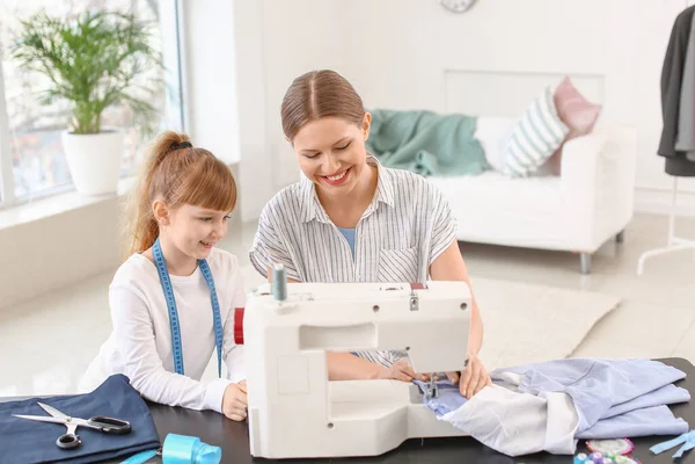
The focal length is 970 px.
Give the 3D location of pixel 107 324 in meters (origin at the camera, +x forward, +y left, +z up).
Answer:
(4.13, 1.02, -0.39)

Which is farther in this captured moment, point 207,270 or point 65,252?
point 65,252

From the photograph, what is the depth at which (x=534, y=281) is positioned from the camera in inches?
183

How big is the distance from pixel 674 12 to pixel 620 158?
1.26 m

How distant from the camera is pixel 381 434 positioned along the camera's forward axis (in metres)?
1.70

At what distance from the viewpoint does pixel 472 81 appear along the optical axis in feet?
20.5

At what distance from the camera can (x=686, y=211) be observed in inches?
228

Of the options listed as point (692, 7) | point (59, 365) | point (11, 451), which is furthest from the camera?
point (692, 7)

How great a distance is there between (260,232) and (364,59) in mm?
4566

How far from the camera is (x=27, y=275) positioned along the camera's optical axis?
174 inches

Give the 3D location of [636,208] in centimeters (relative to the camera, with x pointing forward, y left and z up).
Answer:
(593, -176, 14)

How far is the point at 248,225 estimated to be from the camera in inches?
225

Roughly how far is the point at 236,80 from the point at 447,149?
130 cm

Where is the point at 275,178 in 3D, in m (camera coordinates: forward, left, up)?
(6.04, 0.45, 0.33)

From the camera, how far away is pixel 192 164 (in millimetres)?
2045

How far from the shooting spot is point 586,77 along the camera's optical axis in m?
5.87

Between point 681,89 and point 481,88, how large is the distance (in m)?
1.93

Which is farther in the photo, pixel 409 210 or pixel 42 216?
pixel 42 216

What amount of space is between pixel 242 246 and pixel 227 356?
3.11 meters

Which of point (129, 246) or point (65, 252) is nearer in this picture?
point (129, 246)

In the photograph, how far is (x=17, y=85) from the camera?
4.71 m

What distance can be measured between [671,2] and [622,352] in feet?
8.62

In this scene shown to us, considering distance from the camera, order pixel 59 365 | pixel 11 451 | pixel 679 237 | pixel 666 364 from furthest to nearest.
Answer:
pixel 679 237
pixel 59 365
pixel 666 364
pixel 11 451
